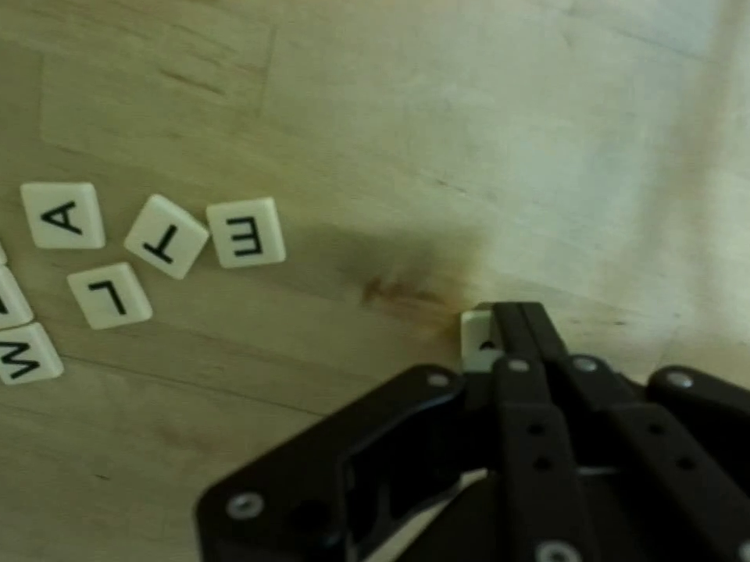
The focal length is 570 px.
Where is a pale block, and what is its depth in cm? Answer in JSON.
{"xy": [245, 225], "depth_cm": 16.2}
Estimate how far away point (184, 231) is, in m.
0.16
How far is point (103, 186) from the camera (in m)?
0.16
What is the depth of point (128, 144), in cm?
15.4
